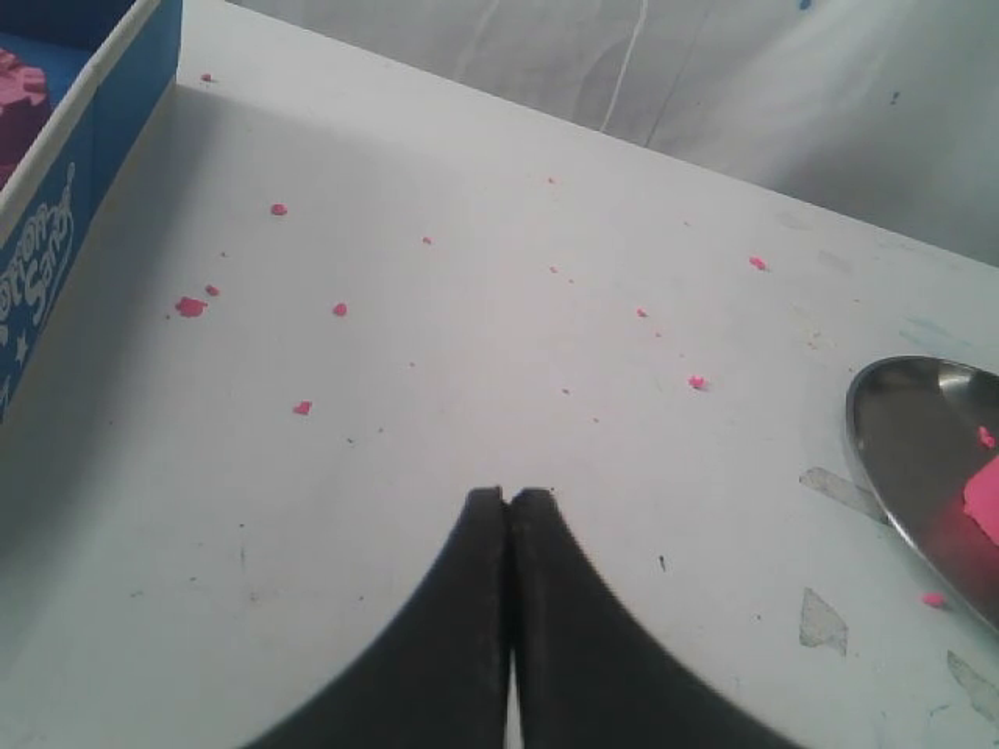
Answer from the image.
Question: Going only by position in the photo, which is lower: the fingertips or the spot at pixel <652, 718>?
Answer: the spot at pixel <652, 718>

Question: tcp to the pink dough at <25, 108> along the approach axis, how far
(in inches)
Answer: approximately 12.0in

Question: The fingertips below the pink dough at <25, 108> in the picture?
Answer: yes

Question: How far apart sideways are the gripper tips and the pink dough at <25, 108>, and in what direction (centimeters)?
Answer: left: 23.9cm

